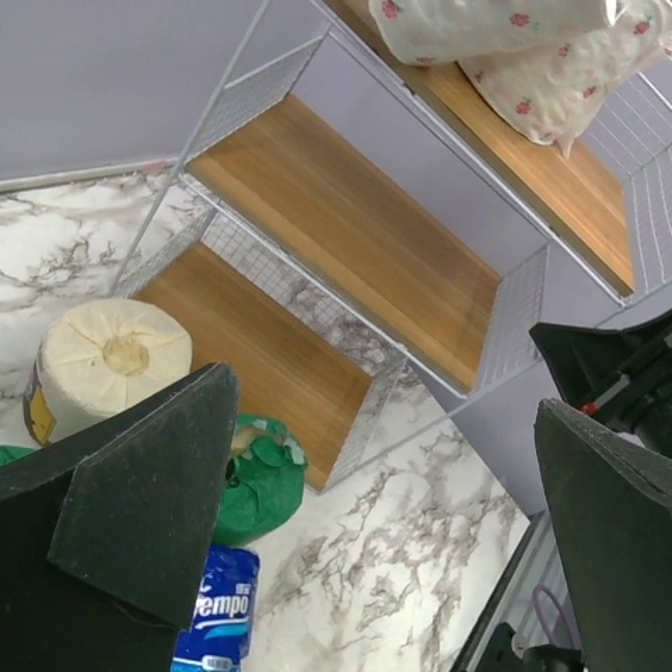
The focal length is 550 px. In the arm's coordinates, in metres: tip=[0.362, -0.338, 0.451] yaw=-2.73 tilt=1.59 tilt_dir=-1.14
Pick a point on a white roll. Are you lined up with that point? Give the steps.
White roll: pixel (114, 350)
Where the gripper would land if lowered straight down: (51, 670)
Error right in the picture ≈ -0.057 m, after correcting for the viewing angle (in raw pixels, the point is right of the landing spot)
Error up in the picture ≈ 0.202 m
Picture right, in the arm's axes = (cos(yaw), sin(yaw)) = (cos(-2.73), sin(-2.73)) = (-0.916, -0.400)
Picture up, in the arm's axes = (-sin(yaw), cos(yaw)) = (0.400, -0.916)
Move = error right × picture right + error up × picture up = -0.057 × (-0.916, -0.400) + 0.202 × (0.400, -0.916) = (0.133, -0.162) m
Target = tip + move = (0.362, -0.338) + (0.133, -0.162) = (0.495, -0.500) m
Length of the move = √(0.133² + (-0.162)²) = 0.210 m
Lined up (within 0.02 m)? 0.210 ≥ 0.02, so no
